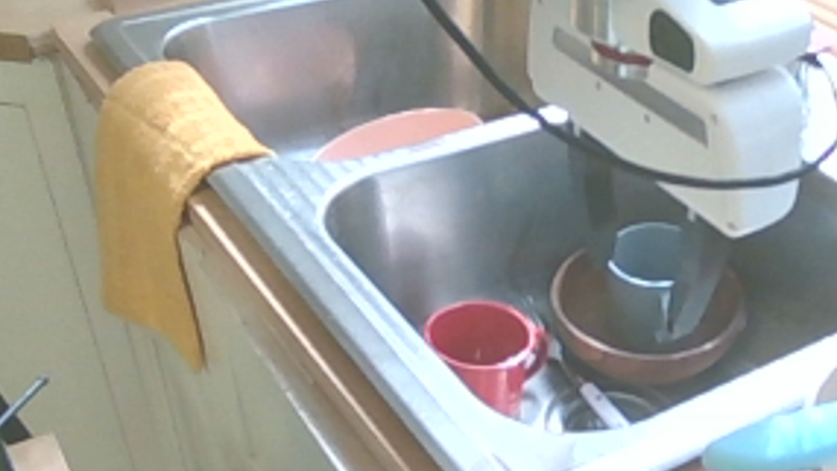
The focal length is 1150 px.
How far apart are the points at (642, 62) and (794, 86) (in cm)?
7.7
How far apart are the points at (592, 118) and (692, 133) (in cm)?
9.2
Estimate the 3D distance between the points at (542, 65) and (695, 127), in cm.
14.3
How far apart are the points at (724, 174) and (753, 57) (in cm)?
5.6
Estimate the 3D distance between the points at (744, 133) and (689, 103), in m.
0.042
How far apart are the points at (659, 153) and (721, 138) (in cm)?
6.4
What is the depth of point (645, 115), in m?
0.587
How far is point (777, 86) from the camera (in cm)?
53.0
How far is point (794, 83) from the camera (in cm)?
53.4
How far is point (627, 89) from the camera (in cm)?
59.6
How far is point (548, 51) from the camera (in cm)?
65.4
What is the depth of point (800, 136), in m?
0.541
